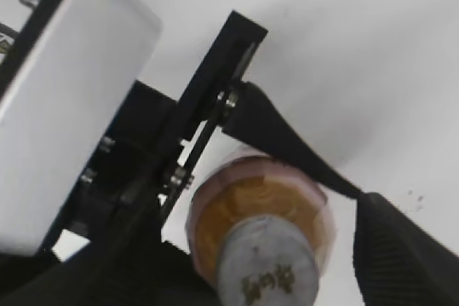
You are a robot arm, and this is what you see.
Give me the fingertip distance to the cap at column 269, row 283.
0.6 in
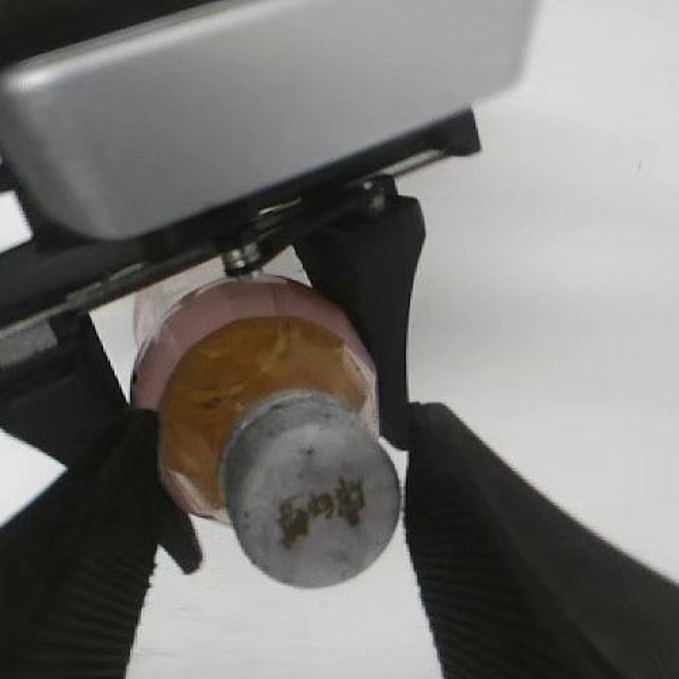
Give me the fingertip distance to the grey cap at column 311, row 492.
0.4 in
